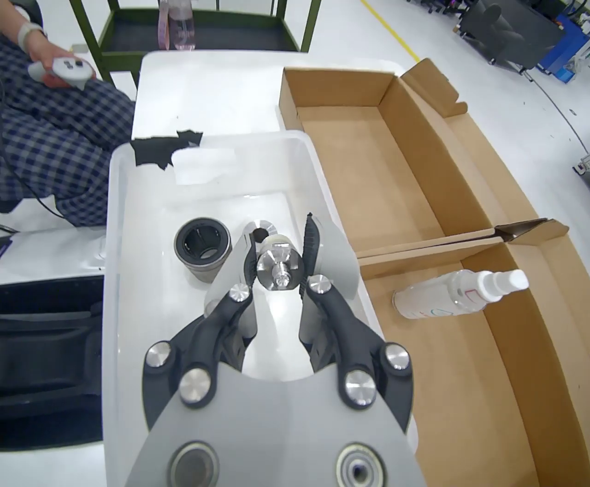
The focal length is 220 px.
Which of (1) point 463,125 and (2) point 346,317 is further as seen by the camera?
(1) point 463,125

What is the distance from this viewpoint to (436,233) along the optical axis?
325 mm

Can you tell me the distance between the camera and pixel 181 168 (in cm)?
24.0

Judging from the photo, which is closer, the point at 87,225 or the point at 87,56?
the point at 87,225

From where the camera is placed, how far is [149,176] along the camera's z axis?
0.237 m

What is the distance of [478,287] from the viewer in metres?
0.171

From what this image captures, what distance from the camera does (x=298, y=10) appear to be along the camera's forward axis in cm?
200.2

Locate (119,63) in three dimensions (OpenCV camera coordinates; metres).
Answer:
(-0.507, -0.523, 0.629)

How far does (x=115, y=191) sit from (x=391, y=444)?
0.782ft

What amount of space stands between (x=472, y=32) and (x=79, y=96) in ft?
13.737

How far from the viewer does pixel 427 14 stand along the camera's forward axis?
278.1 centimetres

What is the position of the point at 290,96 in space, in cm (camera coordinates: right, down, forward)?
(0.7, -20.6, 32.1)

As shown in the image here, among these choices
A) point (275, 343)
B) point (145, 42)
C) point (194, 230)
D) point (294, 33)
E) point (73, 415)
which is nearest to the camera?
point (194, 230)

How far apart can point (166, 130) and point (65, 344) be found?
1.671 ft

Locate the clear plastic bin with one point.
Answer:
[115, 258]

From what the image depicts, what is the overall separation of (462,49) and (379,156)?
141.15 inches

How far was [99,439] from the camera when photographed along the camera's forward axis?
0.345 meters

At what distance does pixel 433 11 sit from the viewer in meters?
2.936
